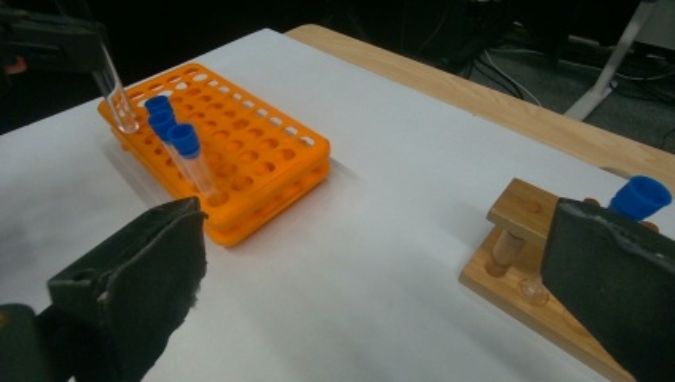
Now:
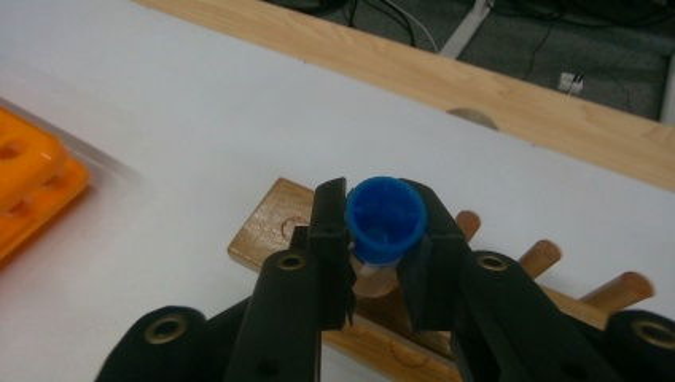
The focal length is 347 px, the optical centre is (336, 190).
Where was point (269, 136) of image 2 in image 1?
[450, 164]
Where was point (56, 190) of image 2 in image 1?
[315, 174]
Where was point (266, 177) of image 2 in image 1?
[450, 192]
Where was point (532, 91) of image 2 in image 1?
out of view
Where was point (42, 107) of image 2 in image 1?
hidden
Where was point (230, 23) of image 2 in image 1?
[405, 79]
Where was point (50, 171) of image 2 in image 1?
[322, 160]
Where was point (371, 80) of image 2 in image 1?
[525, 135]
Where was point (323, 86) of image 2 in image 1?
[491, 134]
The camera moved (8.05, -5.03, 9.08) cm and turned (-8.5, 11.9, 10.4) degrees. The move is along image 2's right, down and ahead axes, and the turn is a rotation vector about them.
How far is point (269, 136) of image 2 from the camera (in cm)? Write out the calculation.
In image 1: (450, 164)
Lens distortion: small
With the camera's turn undone = (450, 164) rotated by (8.5, -11.9, -10.4) degrees = (365, 100)
Shift in x = 365 - 269 = 96 px
Pixels from centre = 365 - 336 = 29 px
Depth = (focal length * move right - pixels from centre * move ahead) / shift = (347 * 8.05 - 29 * 9.08) / 96 = (2793.35 - 263.32) / 96 = 2530.03 / 96 = 26.4 cm
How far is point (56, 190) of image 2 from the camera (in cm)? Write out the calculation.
In image 1: (315, 174)
Lens distortion: small
With the camera's turn undone = (315, 174) rotated by (8.5, -11.9, -10.4) degrees = (232, 131)
Shift in x = 232 - 56 = 176 px
Pixels from centre = 232 - 336 = -104 px
Depth = (focal length * move right - pixels from centre * move ahead) / shift = (347 * 8.05 - (-104) * 9.08) / 176 = (2793.35 - (-944.32)) / 176 = 3737.67 / 176 = 21.2 cm
